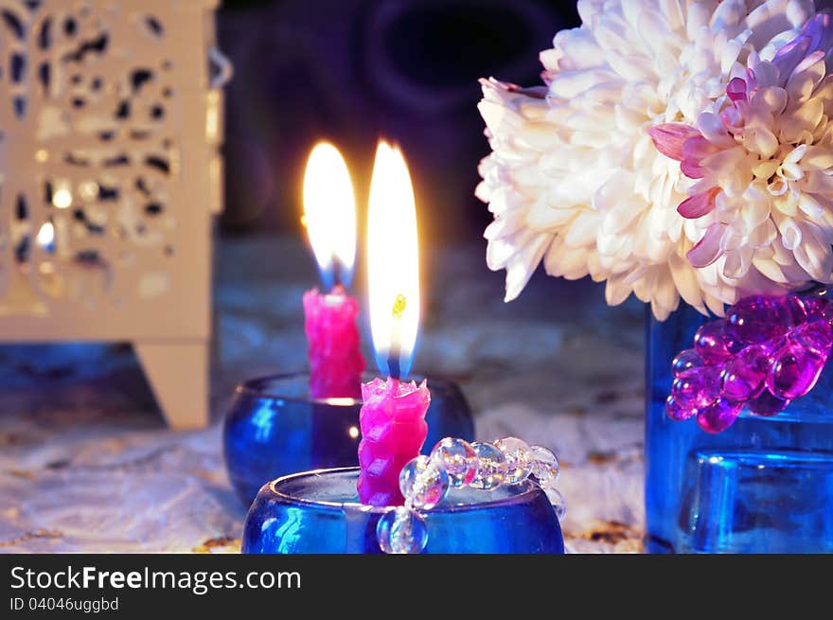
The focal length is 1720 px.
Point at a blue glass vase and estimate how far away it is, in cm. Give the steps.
Location: (355, 524)
Edges: (247, 516), (557, 522)
Span in the image = sqrt((557 - 247)**2 + (522 - 516)**2) = 310 px
Physical span ~ 8.6 cm
Distance from the camera = focal length * physical span / span in the image = 1720 * 8.6 / 310 = 47.7 cm
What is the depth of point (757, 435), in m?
0.568
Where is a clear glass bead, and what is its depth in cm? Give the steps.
Location: (424, 482)
Edges: (416, 458), (432, 507)
Span in the image = sqrt((432 - 416)**2 + (507 - 458)**2) = 52 px
Physical span ~ 1.4 cm
Distance from the camera = focal length * physical span / span in the image = 1720 * 1.4 / 52 = 46.3 cm
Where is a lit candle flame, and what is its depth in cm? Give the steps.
Location: (392, 263)
Edges: (390, 146), (396, 377)
Span in the image = sqrt((396 - 390)**2 + (377 - 146)**2) = 231 px
Physical span ~ 6.9 cm
Distance from the camera = focal length * physical span / span in the image = 1720 * 6.9 / 231 = 51.4 cm
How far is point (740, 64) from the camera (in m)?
0.505
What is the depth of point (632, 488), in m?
0.751
